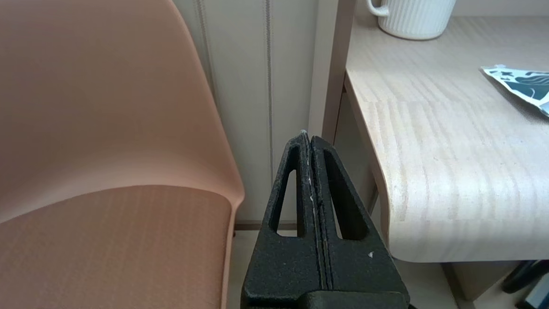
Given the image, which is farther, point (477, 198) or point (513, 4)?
point (513, 4)

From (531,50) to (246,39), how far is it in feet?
1.397

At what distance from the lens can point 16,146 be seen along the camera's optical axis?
0.554 m

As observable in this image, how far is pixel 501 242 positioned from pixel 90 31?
23.31 inches

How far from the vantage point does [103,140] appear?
600 mm

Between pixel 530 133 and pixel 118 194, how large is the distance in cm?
65.9

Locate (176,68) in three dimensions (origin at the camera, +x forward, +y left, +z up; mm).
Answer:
(536, 170, 149)

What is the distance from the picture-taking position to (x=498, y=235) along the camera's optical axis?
8.69 inches

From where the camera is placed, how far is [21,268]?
20.44 inches

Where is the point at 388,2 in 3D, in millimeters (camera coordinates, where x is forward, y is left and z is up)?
(395, -151, 200)

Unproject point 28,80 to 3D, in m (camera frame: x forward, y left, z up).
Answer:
(0.503, 0.400, 0.120)

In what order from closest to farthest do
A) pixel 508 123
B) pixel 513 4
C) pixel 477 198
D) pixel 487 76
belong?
pixel 477 198 < pixel 508 123 < pixel 487 76 < pixel 513 4

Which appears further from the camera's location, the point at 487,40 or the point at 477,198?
the point at 487,40

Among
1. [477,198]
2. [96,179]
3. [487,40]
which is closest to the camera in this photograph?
[477,198]

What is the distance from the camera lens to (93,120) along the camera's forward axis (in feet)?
1.879

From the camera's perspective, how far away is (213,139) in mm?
611

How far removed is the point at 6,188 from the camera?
580 mm

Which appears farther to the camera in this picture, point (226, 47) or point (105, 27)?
point (226, 47)

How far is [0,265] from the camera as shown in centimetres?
52.5

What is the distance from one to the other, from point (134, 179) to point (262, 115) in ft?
1.015

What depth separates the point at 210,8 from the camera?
527mm

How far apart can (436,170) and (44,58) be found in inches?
22.88

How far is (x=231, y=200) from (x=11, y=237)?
1.326 ft
